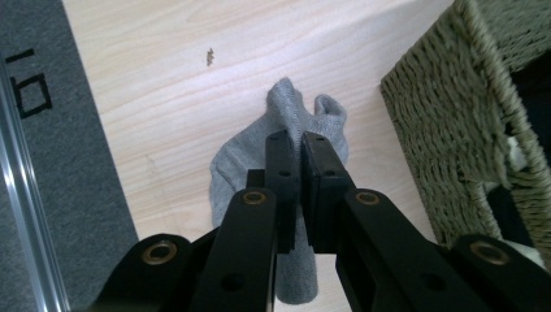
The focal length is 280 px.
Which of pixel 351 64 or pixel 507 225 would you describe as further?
pixel 351 64

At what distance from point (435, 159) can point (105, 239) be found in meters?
1.01

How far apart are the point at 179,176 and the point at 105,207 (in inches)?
32.49

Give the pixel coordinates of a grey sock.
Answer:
[286,120]

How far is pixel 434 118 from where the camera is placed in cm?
18.1

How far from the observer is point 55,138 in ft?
3.04

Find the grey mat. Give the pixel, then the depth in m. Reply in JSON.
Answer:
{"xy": [59, 130], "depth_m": 0.927}

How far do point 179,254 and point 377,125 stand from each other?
217mm

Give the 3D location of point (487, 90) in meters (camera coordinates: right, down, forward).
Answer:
(0.099, -0.031, 0.130)

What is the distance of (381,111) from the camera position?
24.3cm

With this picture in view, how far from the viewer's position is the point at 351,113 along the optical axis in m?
0.24

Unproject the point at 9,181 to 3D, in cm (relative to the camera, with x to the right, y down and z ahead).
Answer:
(-86.6, 8.2, 91.3)

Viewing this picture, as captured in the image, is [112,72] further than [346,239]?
Yes

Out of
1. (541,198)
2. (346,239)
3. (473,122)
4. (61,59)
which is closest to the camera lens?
(346,239)

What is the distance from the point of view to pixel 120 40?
255 mm

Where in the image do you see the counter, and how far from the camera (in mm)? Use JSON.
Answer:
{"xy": [176, 59], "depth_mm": 252}

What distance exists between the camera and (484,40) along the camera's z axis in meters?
0.12

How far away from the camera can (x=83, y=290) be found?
0.91m

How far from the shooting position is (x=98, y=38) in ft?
0.84

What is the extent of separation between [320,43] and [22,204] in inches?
43.98
